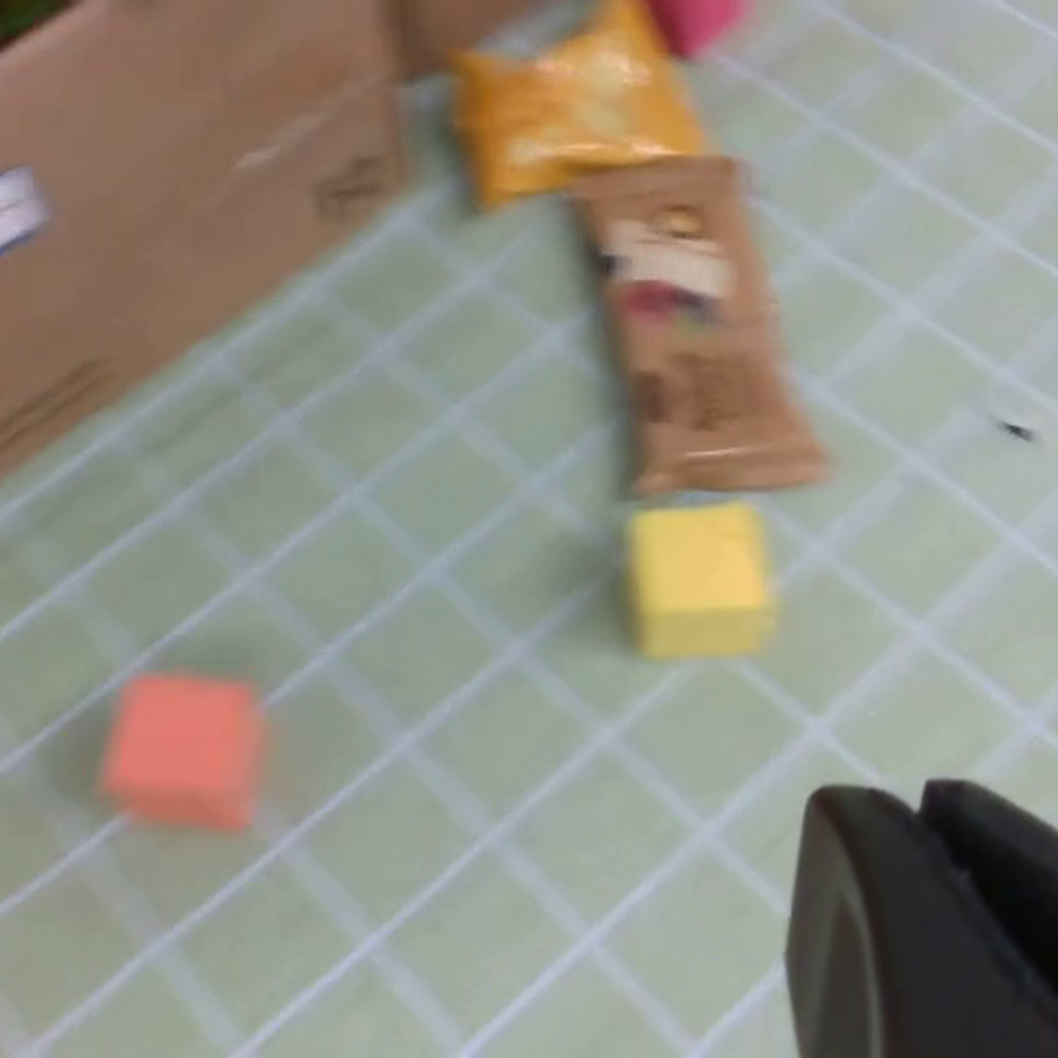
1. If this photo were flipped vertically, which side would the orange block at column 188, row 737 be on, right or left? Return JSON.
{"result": "left"}
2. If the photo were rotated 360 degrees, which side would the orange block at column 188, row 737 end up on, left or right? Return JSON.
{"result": "left"}
